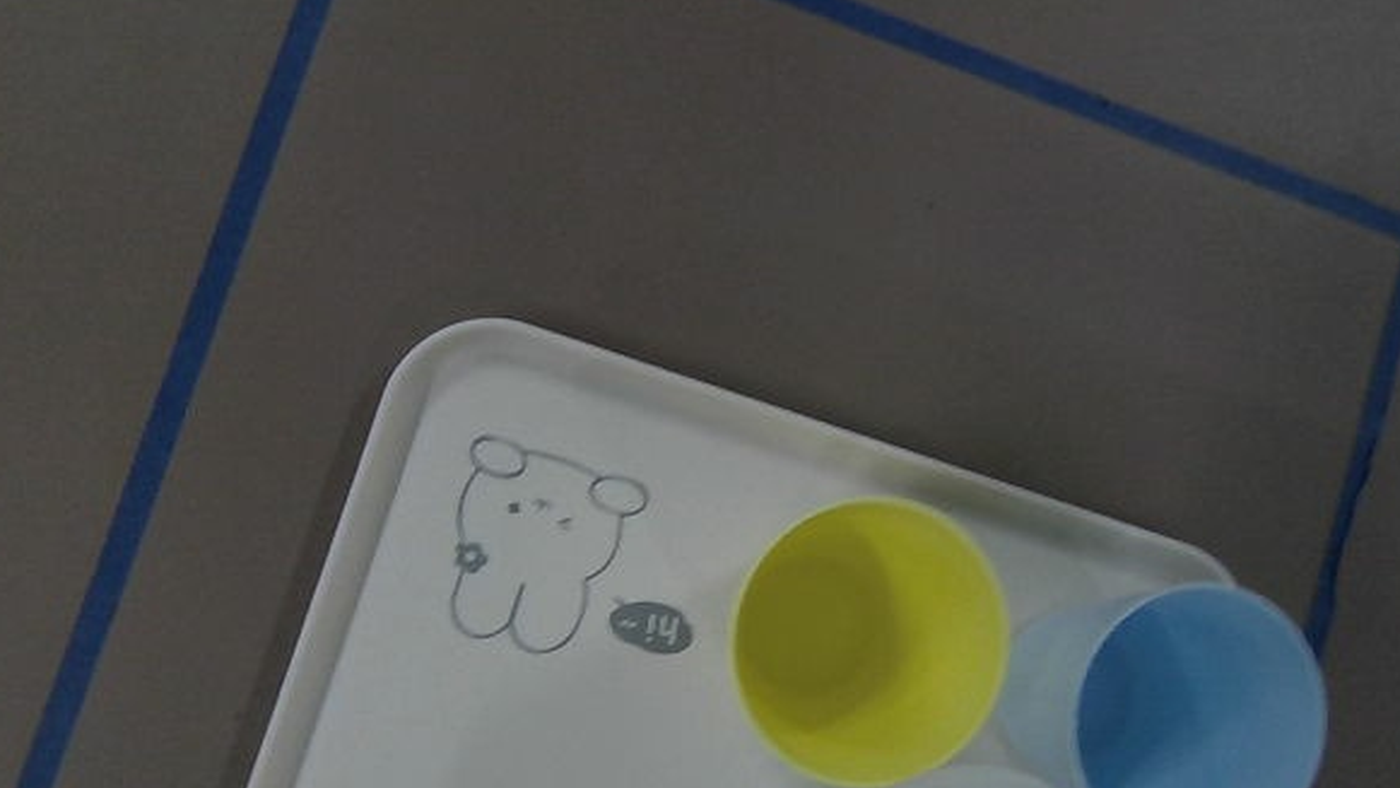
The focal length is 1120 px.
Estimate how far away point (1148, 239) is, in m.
0.390
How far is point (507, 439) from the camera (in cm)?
35.1
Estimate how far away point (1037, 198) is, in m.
0.384
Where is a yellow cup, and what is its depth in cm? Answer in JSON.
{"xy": [871, 615], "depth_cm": 36.6}
